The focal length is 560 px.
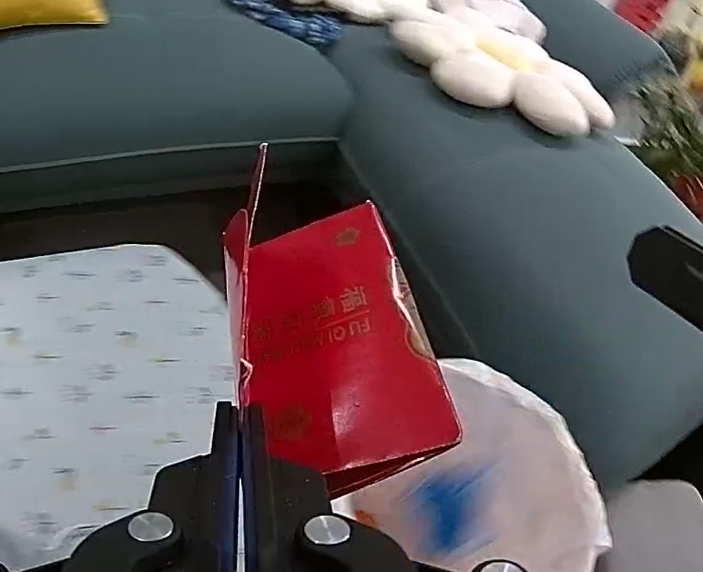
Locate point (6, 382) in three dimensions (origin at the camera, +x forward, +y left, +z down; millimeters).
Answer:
(366, 259, 76)

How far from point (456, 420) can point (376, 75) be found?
0.996 m

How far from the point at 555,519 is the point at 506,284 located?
1.162 ft

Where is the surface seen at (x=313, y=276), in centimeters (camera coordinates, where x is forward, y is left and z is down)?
(16.6, 1.1, -0.3)

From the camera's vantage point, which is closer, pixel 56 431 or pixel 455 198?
pixel 56 431

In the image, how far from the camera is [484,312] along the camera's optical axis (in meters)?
0.757

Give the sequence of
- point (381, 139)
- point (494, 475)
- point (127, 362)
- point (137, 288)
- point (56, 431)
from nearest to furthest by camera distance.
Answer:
point (56, 431) → point (127, 362) → point (137, 288) → point (494, 475) → point (381, 139)

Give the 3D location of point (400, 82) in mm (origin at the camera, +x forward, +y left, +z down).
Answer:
(1014, -102, -381)

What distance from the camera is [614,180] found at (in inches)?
38.79

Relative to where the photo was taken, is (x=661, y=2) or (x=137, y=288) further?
(x=661, y=2)

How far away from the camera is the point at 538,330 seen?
0.711m

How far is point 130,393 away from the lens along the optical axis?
15.71 inches

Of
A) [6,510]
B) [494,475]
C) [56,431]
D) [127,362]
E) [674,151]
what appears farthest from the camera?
[674,151]

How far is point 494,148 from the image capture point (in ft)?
3.001

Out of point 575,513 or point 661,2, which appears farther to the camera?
point 661,2

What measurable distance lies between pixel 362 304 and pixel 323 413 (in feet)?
0.114

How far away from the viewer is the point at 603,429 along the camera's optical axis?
0.646 metres

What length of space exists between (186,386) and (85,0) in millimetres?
779

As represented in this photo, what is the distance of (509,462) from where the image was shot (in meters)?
0.527

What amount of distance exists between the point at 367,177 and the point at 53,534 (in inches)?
30.20

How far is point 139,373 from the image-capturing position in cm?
41.4

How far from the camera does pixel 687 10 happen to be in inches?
68.92

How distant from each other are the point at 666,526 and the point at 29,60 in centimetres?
122.0
